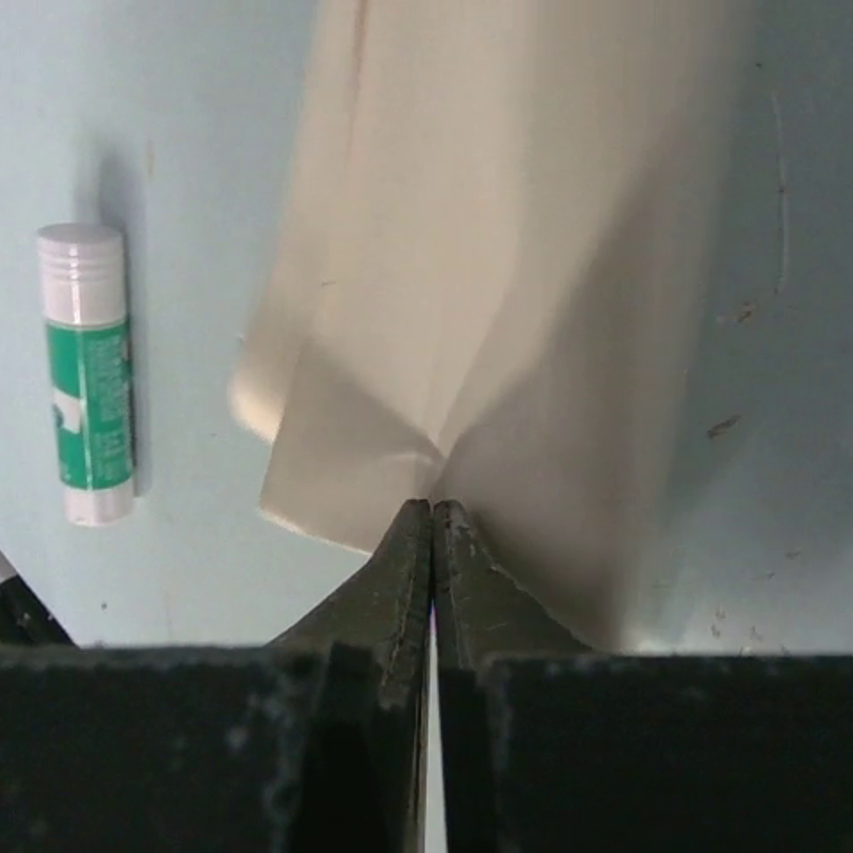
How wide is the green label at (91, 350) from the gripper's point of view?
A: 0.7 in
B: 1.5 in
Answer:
A
